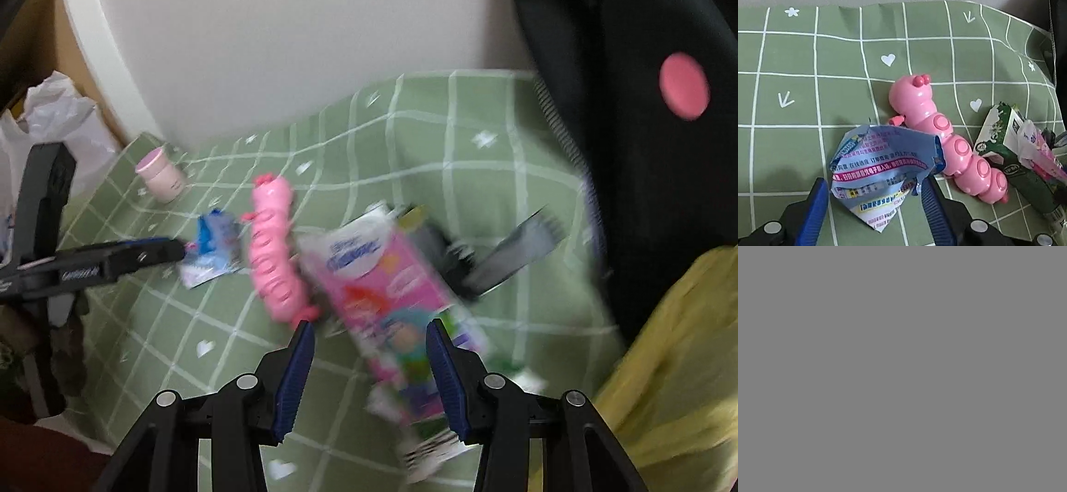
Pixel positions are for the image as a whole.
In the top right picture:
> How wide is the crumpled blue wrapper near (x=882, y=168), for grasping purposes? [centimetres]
About 6.2 centimetres.
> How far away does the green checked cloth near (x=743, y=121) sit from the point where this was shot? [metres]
Somewhere near 0.150 metres.
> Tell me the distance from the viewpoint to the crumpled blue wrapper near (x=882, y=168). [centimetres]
Maybe 15.1 centimetres.
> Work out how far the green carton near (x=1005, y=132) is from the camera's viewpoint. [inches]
Approximately 7.6 inches.
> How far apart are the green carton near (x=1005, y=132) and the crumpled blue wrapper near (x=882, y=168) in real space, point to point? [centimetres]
Approximately 12.7 centimetres.
